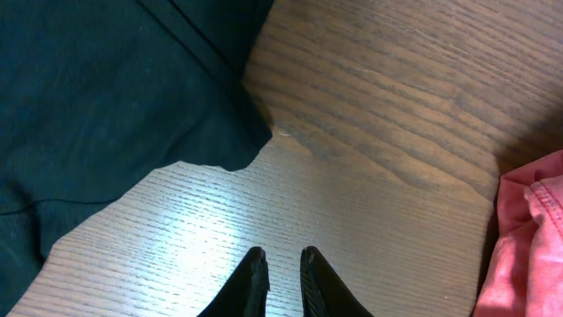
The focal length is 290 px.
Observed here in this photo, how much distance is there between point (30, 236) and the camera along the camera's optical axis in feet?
0.596

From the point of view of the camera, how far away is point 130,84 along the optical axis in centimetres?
17.5

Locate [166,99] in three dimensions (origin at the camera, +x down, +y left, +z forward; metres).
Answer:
(-0.036, 0.071, 0.178)

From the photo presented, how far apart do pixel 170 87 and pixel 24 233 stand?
0.128m

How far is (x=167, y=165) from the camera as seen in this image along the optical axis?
0.628ft

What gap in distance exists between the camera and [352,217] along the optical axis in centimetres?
22.0

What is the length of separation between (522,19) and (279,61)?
0.610ft

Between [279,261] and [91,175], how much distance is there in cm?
14.1

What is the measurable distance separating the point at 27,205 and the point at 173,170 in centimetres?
8.6

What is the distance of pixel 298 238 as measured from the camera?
0.716 feet

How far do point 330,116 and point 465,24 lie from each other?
12.1 centimetres

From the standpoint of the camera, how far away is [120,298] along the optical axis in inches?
8.30

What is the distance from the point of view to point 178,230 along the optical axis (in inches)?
8.18

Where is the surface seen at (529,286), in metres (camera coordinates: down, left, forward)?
(0.093, -0.180, 0.205)

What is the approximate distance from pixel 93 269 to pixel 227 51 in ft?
0.588

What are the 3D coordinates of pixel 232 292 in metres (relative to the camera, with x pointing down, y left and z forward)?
(0.030, 0.011, 0.063)

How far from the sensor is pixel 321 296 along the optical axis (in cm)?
6.2

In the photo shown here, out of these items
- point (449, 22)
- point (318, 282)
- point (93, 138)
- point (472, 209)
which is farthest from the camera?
point (472, 209)

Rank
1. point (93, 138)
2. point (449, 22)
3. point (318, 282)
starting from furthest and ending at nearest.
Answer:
point (449, 22), point (93, 138), point (318, 282)

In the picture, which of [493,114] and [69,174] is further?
[493,114]

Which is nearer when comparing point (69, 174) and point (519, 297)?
point (69, 174)

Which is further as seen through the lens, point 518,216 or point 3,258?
point 518,216

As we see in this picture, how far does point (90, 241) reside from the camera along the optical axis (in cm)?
20.2
